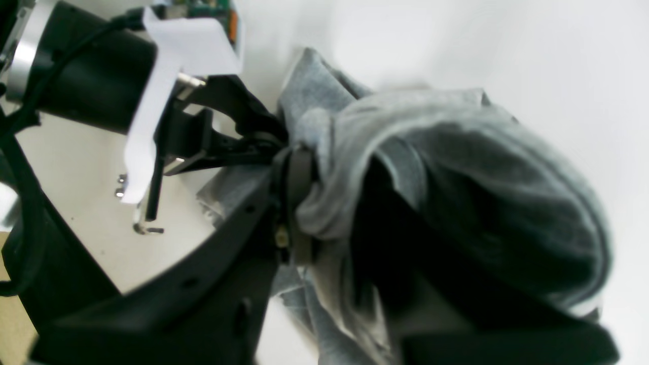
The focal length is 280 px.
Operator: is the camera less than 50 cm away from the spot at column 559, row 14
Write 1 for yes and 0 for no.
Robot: 1
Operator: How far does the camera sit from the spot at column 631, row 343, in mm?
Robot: About 187 mm
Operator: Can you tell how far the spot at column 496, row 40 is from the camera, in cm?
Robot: About 23.1 cm
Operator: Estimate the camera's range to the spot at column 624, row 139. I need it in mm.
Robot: About 205 mm
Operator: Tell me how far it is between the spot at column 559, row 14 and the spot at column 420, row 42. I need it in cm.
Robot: About 11.3 cm
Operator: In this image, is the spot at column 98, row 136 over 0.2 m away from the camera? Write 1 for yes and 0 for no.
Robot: 1
